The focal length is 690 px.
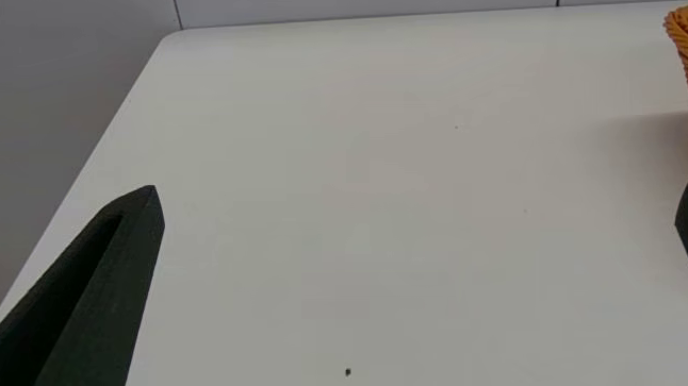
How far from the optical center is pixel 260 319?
15.57 inches

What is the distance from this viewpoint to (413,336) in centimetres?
37.7

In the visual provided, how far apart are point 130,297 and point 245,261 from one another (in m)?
0.34

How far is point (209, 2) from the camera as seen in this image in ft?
2.34

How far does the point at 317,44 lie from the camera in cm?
67.5

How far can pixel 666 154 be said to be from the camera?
492 millimetres

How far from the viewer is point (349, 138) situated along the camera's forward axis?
0.54 m

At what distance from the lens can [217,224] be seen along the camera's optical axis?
469mm

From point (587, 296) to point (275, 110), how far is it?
0.30 metres

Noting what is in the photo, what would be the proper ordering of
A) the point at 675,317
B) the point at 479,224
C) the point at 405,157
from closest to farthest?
the point at 675,317 → the point at 479,224 → the point at 405,157

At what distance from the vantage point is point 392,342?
1.227 ft

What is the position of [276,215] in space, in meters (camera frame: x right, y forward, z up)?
(-0.045, 0.470, -0.016)

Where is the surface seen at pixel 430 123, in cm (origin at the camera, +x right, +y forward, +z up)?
(6.9, 54.7, 5.4)

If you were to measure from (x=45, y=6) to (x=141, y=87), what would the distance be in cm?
16.8

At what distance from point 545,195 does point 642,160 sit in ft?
0.28

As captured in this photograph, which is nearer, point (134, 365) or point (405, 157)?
point (134, 365)

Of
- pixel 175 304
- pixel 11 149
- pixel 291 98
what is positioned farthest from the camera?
pixel 11 149

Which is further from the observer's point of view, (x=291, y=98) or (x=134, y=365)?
(x=291, y=98)

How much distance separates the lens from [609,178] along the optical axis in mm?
474

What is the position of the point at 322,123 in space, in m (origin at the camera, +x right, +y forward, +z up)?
(-0.017, 0.559, 0.055)

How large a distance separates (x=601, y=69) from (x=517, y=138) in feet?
0.45

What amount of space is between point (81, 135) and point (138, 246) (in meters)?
0.75

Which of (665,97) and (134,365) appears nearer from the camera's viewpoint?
(134,365)
